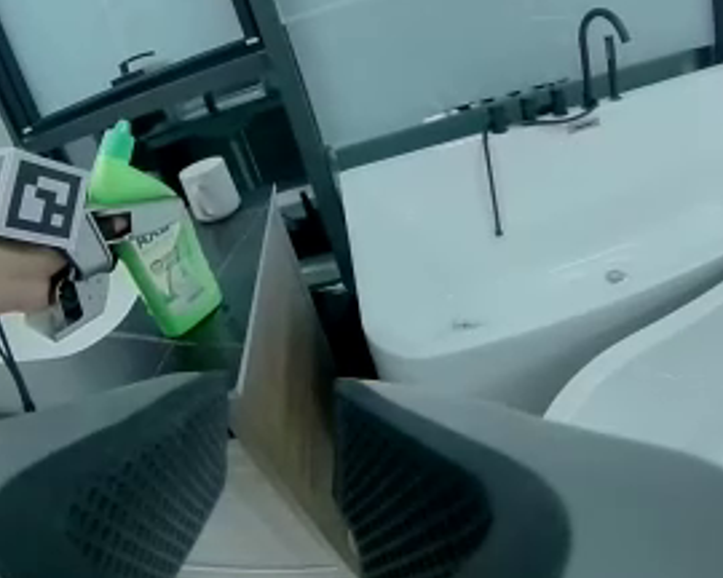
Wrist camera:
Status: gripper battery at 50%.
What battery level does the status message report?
50%

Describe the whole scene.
This is a tilted view of a bathroom with a white bathtub and a black faucet on the right. On the left, a hand-held gripper with a black-and-white marker holds a green bottle over a dark counter, with a small white cup-like object nearby. Two dark ridged gripper fingers reach in from the bottom edge.

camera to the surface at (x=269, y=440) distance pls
The depth is 47.4 cm.

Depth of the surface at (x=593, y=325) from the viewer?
That's 58.5 cm.

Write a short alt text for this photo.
A hand-held gripper with a square marker holds a green bottle in a bathroom beside a white bathtub.

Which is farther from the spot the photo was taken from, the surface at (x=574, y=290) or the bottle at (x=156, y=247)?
The surface at (x=574, y=290) is the farther one.

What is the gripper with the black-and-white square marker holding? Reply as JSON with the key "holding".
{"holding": "green bottle"}

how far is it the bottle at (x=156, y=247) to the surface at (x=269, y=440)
Best guess: 26.0 cm.

